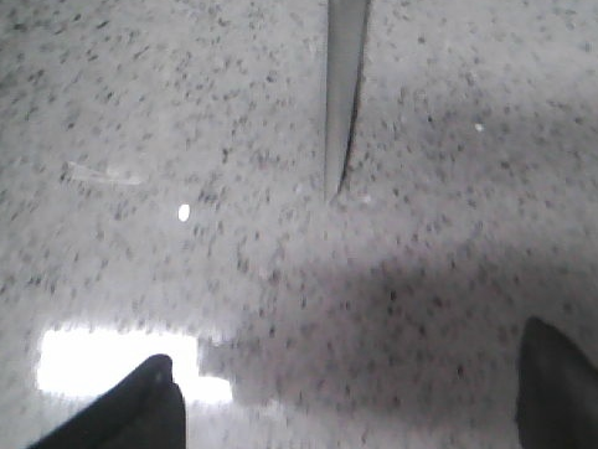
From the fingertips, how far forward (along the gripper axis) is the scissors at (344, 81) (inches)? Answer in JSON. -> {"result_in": 4.9}
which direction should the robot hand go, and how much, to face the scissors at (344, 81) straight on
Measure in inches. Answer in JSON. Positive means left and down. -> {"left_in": 0.1, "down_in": -1.7}
